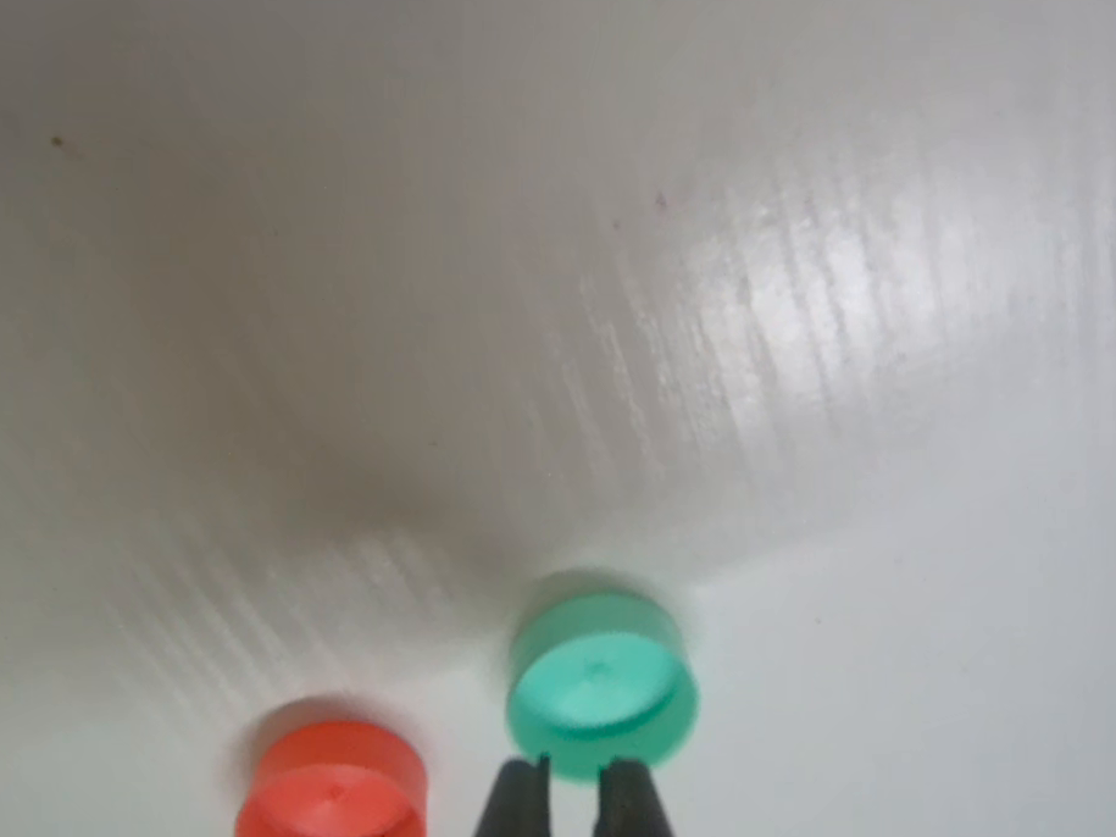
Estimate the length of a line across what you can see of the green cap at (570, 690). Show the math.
True size ≈ 2.5 cm
Opposite edges: (506, 706), (686, 662)
Size in pixels = sqrt((686 - 506)^2 + (706 - 662)^2) = 185 px
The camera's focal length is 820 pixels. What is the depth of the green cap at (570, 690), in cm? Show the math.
Distance = focal length * true size / size in pixels = 820 * 2.5 / 185 = 11.1 cm
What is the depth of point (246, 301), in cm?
9.2
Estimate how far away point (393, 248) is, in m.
0.091
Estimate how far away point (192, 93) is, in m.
0.083
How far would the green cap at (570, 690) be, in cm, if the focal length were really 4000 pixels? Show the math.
Distance = focal length * true size / size in pixels = 4000 * 2.5 / 185 = 54.1 cm
